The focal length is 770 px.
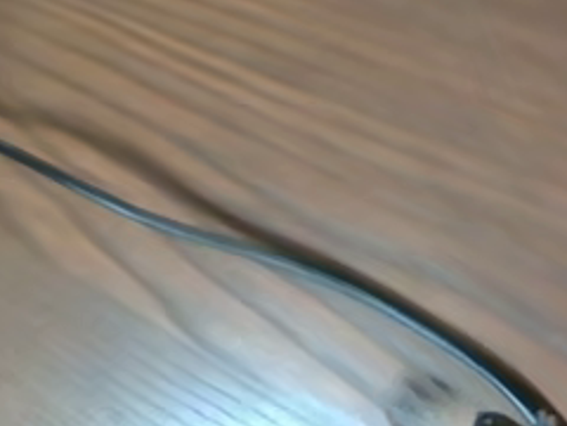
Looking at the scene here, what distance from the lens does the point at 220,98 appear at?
10.16 inches

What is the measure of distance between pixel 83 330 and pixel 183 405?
47mm

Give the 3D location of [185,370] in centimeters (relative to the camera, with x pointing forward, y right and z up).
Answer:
(25.5, -3.4, -5.3)

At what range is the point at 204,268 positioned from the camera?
0.838 feet

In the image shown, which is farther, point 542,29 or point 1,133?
point 1,133

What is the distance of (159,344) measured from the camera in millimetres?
259

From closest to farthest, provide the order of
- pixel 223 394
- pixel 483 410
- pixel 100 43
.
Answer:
pixel 483 410, pixel 223 394, pixel 100 43

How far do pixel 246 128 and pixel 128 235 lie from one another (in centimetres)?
5.7

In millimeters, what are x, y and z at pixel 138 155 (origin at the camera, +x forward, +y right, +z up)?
(268, -52, 20)

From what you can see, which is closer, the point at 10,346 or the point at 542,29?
the point at 542,29

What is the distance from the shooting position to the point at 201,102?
0.854 feet

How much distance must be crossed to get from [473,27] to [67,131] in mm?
145

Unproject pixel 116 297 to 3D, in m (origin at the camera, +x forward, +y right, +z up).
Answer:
(0.266, -0.059, -0.030)

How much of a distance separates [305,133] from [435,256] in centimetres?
5.5

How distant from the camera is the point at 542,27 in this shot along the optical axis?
0.737ft

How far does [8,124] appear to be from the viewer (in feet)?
0.951

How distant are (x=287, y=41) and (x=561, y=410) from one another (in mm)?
134

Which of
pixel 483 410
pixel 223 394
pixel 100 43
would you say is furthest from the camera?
pixel 100 43

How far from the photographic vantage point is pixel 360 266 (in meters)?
0.237

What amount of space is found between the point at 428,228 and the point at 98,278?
116 millimetres

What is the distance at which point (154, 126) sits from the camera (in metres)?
0.266

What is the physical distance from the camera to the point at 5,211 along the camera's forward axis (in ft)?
0.943
